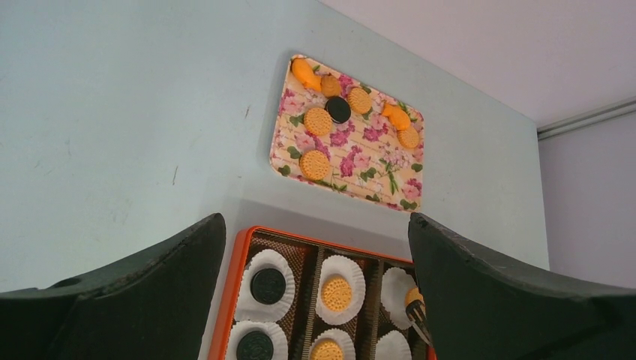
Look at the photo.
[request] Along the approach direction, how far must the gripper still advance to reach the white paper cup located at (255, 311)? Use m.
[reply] 0.051 meters
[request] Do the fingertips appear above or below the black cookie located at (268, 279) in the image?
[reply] above
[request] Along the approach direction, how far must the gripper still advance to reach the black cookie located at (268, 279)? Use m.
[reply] 0.089 meters
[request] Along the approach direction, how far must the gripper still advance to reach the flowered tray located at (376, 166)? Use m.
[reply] 0.301 meters
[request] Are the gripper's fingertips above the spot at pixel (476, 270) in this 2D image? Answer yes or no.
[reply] yes
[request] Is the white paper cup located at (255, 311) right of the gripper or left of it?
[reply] left
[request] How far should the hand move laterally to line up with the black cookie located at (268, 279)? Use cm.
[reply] left: 6.7 centimeters
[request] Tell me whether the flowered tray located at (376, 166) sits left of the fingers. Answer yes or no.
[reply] no
